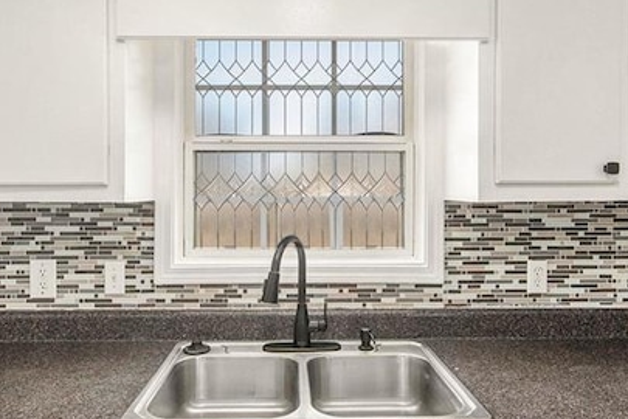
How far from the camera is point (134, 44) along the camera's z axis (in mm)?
1765

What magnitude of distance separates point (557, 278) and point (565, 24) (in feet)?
2.70

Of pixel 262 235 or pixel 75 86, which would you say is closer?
pixel 75 86

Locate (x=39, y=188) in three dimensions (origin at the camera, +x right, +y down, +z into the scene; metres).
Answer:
(-0.74, -0.06, 1.63)

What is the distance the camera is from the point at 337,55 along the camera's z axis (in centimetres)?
206

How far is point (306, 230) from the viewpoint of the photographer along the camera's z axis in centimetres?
209

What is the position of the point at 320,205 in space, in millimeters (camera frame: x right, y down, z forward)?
(21, -14, 2090)

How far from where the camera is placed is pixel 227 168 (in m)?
2.07

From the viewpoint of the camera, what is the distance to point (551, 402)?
1.43m

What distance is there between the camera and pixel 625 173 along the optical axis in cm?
171

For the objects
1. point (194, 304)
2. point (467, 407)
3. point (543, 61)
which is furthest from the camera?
point (194, 304)

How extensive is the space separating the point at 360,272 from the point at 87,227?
0.89 metres

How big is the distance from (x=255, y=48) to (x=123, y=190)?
0.71m

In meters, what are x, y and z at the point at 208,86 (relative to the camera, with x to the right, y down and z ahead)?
(-0.36, -0.42, 2.05)

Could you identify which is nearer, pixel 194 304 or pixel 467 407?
pixel 467 407

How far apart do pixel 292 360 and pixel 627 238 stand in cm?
117

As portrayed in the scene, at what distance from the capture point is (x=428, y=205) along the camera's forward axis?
6.57ft

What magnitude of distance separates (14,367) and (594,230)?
181 cm

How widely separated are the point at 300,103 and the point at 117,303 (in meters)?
0.89

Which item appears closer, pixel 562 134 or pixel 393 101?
pixel 562 134

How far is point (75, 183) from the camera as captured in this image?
163 centimetres

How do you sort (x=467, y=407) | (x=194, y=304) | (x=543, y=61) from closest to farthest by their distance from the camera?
(x=467, y=407)
(x=543, y=61)
(x=194, y=304)

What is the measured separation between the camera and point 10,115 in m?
1.60
